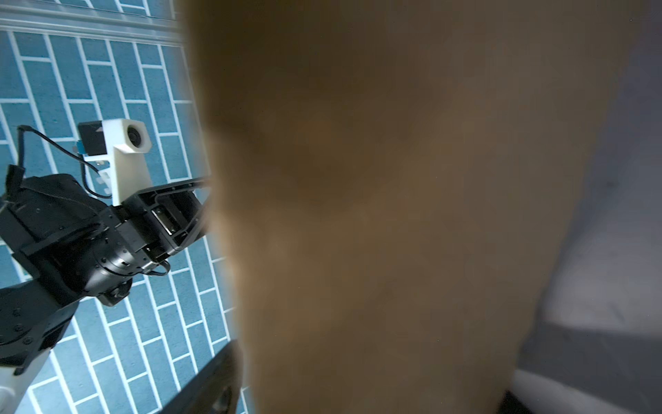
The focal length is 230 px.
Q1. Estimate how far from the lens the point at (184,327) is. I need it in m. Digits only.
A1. 0.544

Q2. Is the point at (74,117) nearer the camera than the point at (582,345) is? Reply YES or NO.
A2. NO

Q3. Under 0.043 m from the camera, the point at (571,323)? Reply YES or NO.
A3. NO

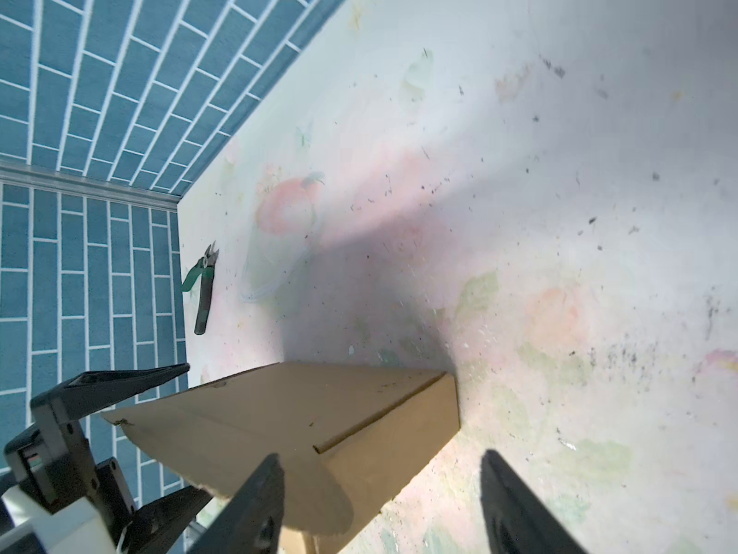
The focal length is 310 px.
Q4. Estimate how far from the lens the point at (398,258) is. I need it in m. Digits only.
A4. 0.334

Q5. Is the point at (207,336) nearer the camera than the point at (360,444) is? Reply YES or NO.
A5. NO

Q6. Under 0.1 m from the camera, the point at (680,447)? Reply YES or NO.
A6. NO

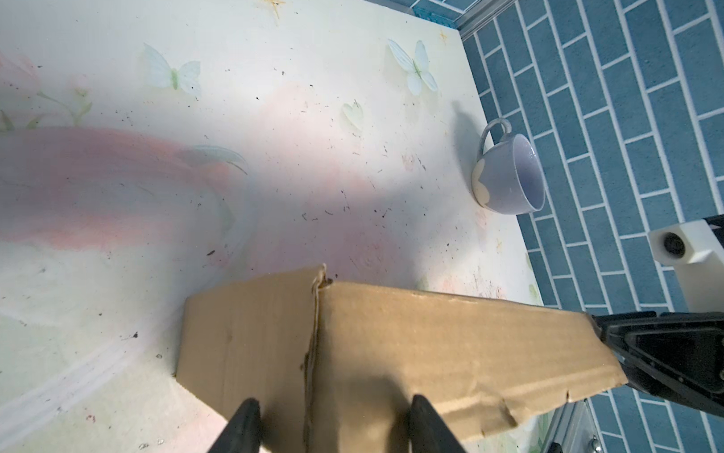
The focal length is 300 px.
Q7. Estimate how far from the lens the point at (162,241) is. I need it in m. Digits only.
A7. 0.198

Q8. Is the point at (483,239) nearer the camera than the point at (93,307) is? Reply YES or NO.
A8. NO

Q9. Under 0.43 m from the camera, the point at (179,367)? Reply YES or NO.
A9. YES

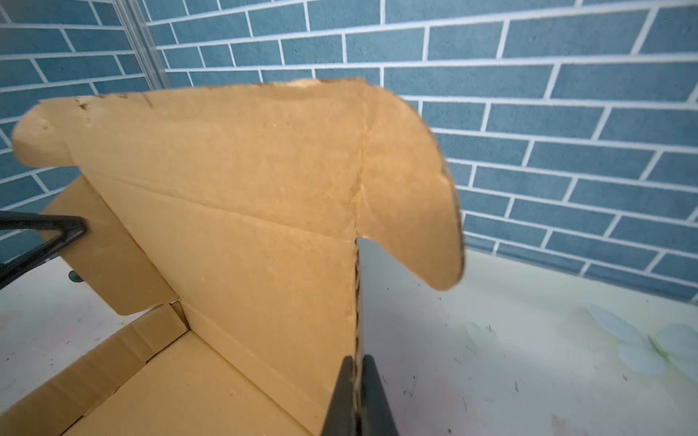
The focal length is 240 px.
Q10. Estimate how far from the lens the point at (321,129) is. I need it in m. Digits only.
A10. 0.068

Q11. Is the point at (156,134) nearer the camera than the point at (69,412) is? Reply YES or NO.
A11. YES

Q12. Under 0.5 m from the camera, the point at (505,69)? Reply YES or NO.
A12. YES

